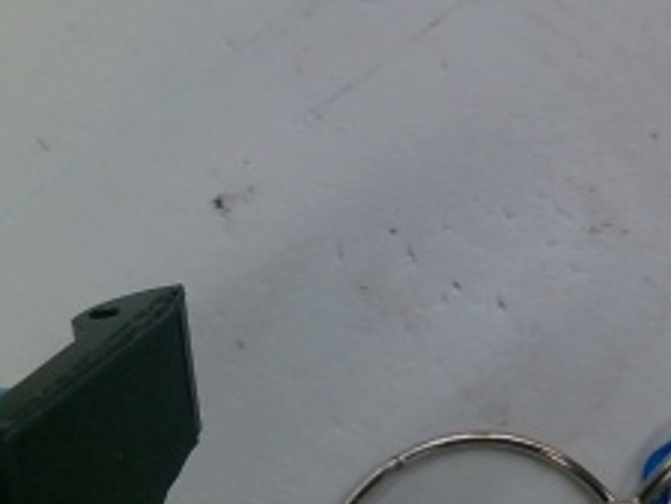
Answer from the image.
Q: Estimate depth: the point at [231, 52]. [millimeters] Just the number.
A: 220
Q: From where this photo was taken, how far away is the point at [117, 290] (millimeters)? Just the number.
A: 193
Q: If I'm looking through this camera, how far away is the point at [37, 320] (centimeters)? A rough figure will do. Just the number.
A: 19
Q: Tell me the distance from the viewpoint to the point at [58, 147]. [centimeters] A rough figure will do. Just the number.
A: 21
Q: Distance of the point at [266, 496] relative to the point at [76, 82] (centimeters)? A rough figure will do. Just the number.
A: 14
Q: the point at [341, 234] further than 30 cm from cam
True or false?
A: false
